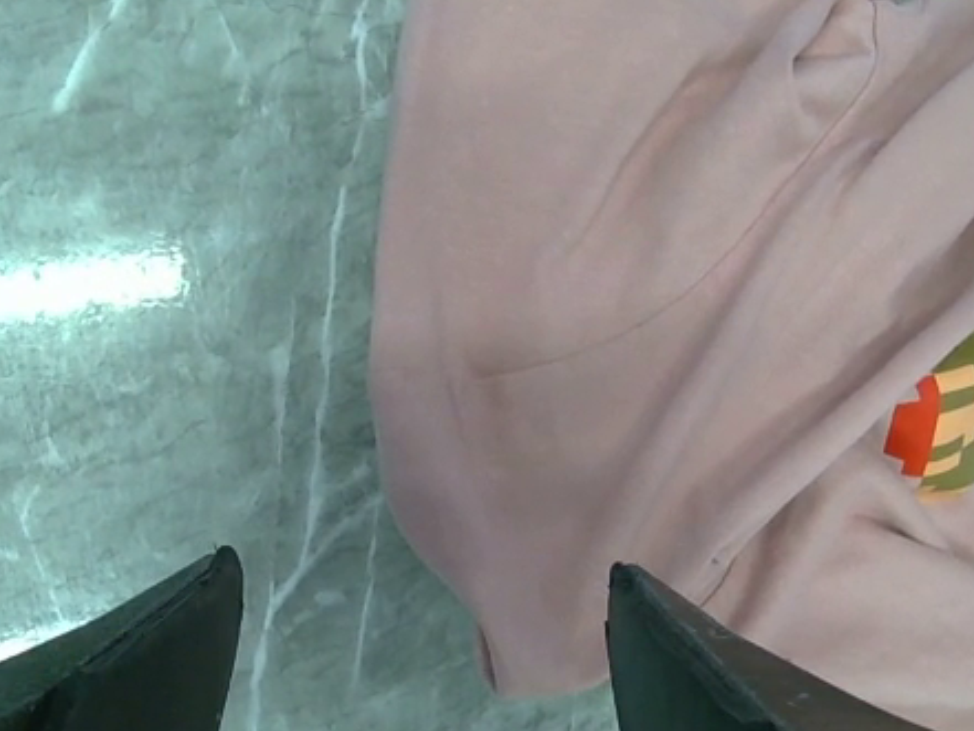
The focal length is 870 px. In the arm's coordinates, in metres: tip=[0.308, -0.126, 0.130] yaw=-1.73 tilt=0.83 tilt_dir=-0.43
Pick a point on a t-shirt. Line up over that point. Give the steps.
T-shirt: pixel (771, 266)
Where the gripper would land: (329, 500)
Error right in the picture ≈ 0.135 m
Error up in the picture ≈ 0.073 m
Picture right, in the arm's axes = (cos(yaw), sin(yaw)) = (cos(-1.73), sin(-1.73)) = (-0.159, -0.987)
Picture up, in the arm's axes = (-sin(yaw), cos(yaw)) = (0.987, -0.159)
Move = error right × picture right + error up × picture up = 0.135 × (-0.159, -0.987) + 0.073 × (0.987, -0.159) = (0.051, -0.145) m
Goal = tip + move = (0.308, -0.126) + (0.051, -0.145) = (0.359, -0.271) m
Distance to move = √(0.051² + (-0.145)²) = 0.154 m
Lined up already (within 0.02 m)? 0.154 ≥ 0.02, so no
